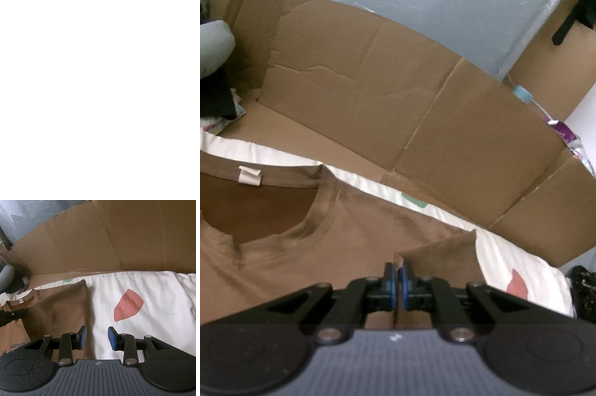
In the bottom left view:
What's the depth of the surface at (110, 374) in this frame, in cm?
~4.5 cm.
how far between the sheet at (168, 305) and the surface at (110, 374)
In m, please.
~0.189 m.
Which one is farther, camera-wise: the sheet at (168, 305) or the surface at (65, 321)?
The surface at (65, 321).
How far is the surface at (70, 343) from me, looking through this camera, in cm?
~7.5 cm.
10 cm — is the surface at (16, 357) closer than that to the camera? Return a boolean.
True
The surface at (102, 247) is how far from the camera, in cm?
~26.9 cm.
